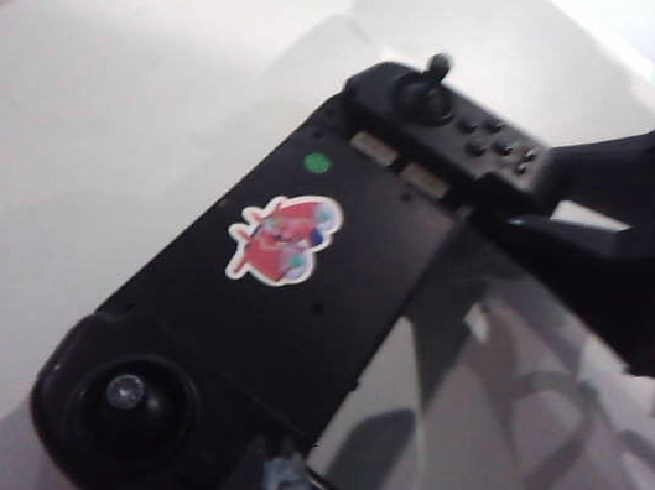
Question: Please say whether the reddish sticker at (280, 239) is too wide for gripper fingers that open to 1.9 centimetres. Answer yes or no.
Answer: Yes.

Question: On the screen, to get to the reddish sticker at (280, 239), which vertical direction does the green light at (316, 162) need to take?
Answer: Down.

